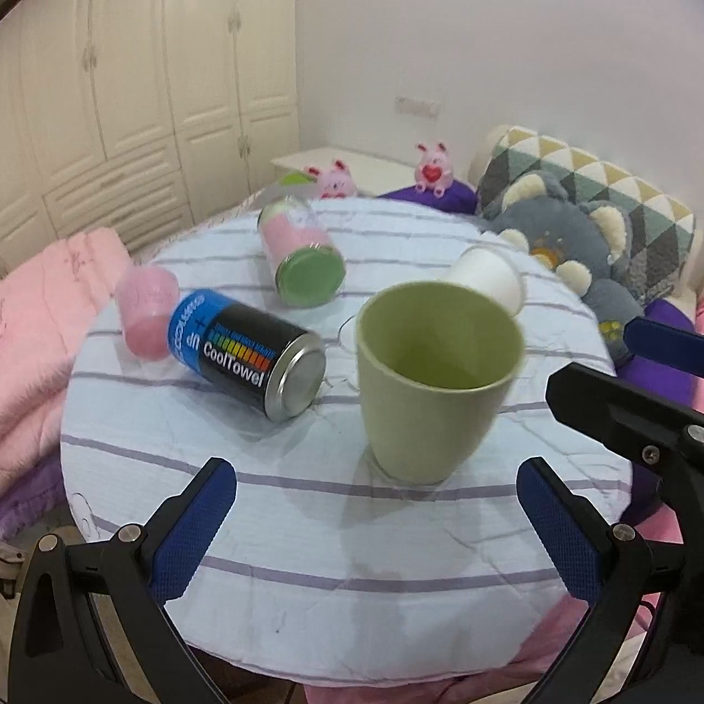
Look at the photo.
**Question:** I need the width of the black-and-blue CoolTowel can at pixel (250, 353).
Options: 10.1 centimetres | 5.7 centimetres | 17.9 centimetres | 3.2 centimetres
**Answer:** 5.7 centimetres

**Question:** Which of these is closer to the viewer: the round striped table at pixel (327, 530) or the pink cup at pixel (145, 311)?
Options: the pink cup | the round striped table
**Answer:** the round striped table

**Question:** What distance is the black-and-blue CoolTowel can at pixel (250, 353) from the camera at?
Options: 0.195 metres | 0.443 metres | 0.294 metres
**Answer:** 0.195 metres

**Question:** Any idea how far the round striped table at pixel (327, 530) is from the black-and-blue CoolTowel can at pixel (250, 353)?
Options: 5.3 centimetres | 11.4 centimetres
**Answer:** 11.4 centimetres

